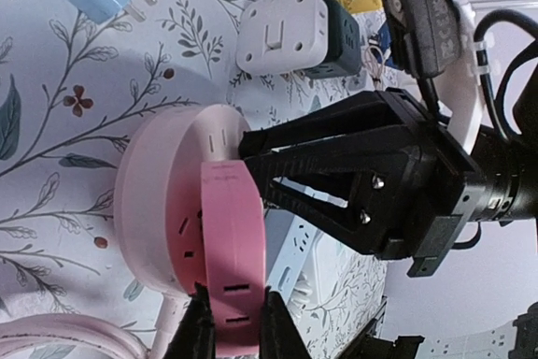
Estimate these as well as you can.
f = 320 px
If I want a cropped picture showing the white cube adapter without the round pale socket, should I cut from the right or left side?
Left
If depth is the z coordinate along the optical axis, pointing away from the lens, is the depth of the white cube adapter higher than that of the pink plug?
Yes
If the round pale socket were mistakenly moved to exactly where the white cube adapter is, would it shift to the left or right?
Right
